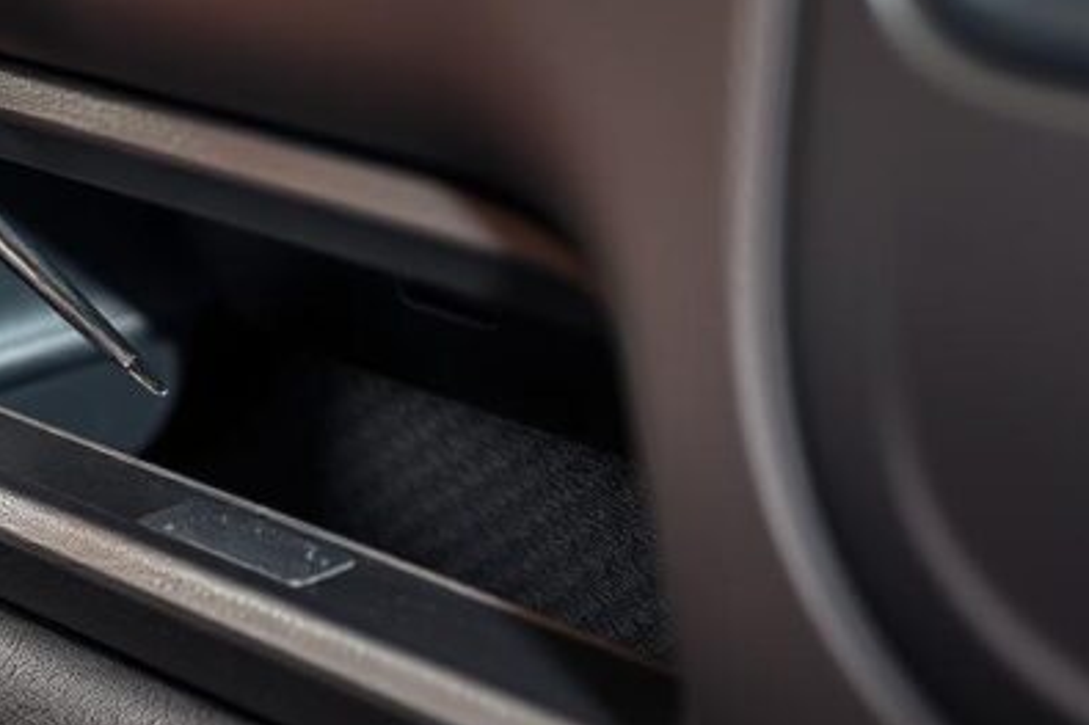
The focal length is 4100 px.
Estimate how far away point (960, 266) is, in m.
0.460
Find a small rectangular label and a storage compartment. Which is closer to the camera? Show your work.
Small rectangular label: pixel (249, 541), depth ~ 57.0 cm
Storage compartment: pixel (271, 439), depth ~ 67.8 cm
Compare the depths: 57.0 < 67.8
Closer to the camera: small rectangular label
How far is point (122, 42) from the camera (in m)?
0.559
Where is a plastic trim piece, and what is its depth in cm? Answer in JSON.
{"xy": [161, 572], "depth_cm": 56.6}
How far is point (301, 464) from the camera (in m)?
0.672
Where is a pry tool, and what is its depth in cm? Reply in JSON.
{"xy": [26, 260], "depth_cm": 59.5}
